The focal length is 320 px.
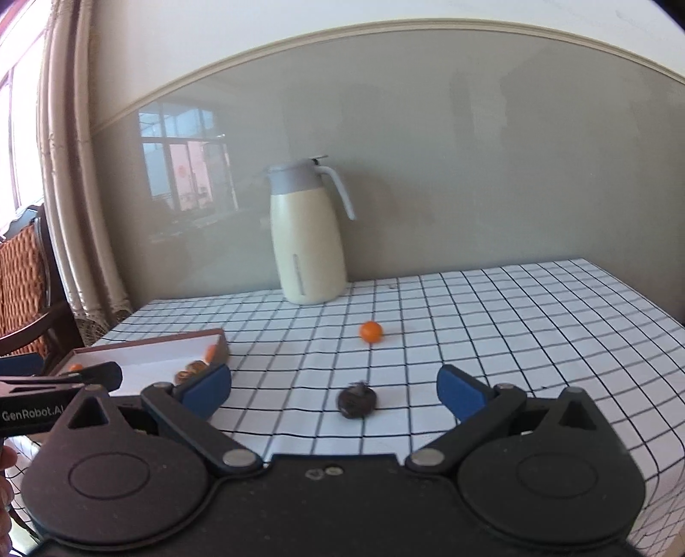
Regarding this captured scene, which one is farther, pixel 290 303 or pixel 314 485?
pixel 290 303

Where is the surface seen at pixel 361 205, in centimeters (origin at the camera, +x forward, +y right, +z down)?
(64.7, 5.4, -17.9)

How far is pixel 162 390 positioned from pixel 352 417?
0.26 m

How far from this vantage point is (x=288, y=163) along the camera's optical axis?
1.746ft

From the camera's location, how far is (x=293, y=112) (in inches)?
23.45

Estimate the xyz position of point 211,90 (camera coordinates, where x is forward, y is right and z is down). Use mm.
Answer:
(595, -288, -466)

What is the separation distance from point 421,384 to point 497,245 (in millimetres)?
434

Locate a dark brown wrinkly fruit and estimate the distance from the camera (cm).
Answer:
(358, 401), 31.6 cm

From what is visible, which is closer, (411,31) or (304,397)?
(304,397)

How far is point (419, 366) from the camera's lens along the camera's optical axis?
38.2 centimetres

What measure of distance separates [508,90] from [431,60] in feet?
0.58

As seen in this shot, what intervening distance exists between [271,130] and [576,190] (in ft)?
2.30

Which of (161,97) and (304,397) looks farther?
(161,97)

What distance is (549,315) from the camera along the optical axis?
1.374 ft

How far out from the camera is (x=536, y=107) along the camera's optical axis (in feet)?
1.66

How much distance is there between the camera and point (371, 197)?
2.093 ft

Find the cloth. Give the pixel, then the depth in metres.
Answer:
[389, 371], 0.382 metres

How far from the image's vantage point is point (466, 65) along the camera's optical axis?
0.50m

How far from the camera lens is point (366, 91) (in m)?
0.56
